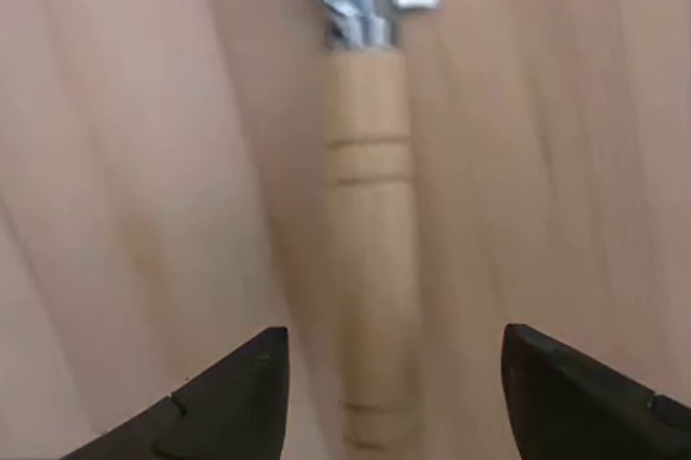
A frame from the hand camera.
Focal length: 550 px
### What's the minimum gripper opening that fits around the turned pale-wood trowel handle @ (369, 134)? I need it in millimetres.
approximately 16 millimetres

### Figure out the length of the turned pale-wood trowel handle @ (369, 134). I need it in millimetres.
approximately 73 millimetres

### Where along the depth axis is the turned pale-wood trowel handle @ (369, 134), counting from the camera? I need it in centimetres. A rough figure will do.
approximately 10 centimetres

